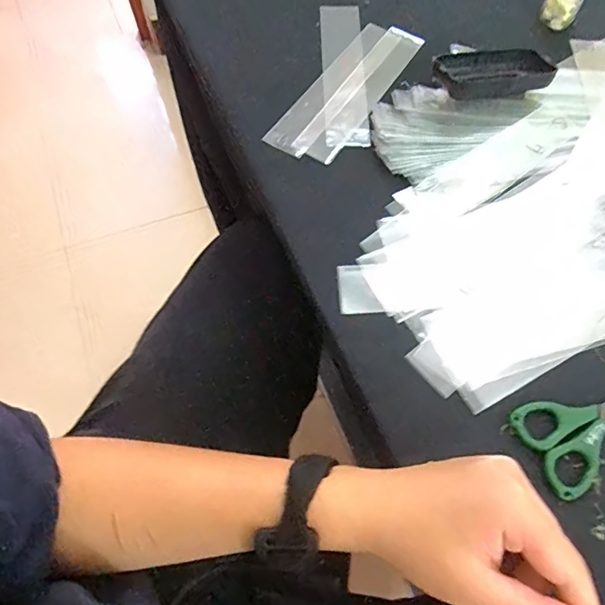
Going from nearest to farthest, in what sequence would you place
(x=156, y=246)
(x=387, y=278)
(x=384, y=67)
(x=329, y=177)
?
(x=387, y=278)
(x=329, y=177)
(x=384, y=67)
(x=156, y=246)

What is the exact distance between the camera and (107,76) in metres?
1.33

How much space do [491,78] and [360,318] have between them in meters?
0.26

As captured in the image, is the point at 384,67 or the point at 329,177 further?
the point at 384,67

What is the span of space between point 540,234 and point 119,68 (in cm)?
129.5

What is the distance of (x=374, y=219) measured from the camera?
384 mm

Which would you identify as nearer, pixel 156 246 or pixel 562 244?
pixel 562 244

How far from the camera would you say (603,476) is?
307 mm

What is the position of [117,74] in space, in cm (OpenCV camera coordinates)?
(-50.2, -62.3, 133.2)

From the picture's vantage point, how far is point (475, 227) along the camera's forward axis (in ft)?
1.26

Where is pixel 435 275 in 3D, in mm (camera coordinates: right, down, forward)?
(103, -21, 366)

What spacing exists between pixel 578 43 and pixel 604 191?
7.65 inches

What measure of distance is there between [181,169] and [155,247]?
0.23 m

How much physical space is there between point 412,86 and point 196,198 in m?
0.93

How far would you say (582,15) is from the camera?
1.628 feet

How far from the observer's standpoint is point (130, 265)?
1339mm

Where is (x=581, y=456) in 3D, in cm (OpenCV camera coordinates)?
(18.4, 10.1, 31.0)

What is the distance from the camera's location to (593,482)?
30.2 cm

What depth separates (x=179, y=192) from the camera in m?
1.36

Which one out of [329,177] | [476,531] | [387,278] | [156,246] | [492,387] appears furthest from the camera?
[156,246]

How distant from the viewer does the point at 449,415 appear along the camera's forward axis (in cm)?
32.7

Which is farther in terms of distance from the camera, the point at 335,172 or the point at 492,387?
the point at 335,172

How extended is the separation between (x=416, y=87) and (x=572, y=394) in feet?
0.97
